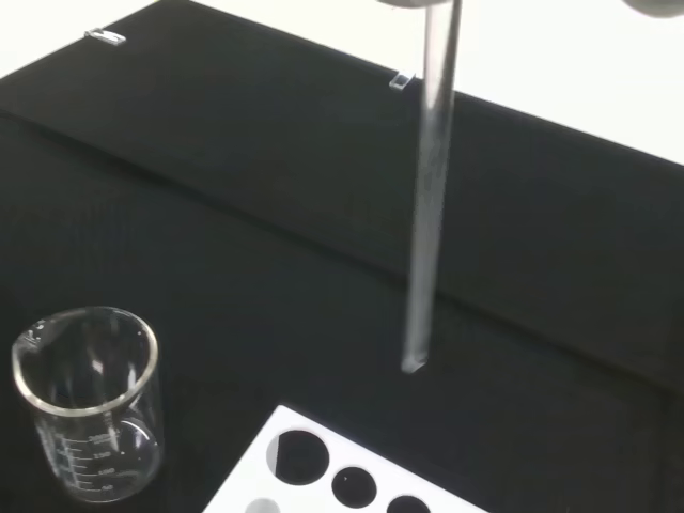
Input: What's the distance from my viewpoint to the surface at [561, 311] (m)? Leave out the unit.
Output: 0.54
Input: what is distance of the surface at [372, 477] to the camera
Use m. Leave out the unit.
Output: 0.31
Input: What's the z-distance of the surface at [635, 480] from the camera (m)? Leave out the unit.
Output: 0.43
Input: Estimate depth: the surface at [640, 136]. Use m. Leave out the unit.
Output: 0.74
